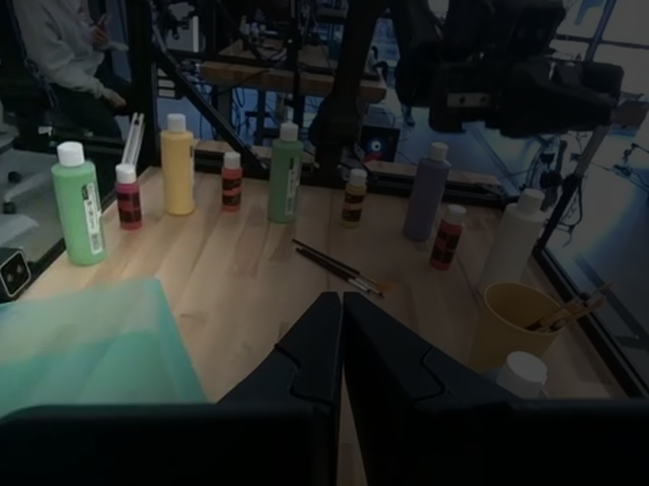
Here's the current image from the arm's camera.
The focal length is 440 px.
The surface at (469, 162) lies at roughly 3.369 m from the camera.
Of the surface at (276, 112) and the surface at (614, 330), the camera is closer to the surface at (614, 330).
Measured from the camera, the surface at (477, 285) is 0.654 m away.
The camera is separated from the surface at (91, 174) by 0.537 m.
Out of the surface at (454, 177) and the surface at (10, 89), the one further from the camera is the surface at (454, 177).
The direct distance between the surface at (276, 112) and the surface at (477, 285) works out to 2.611 m.
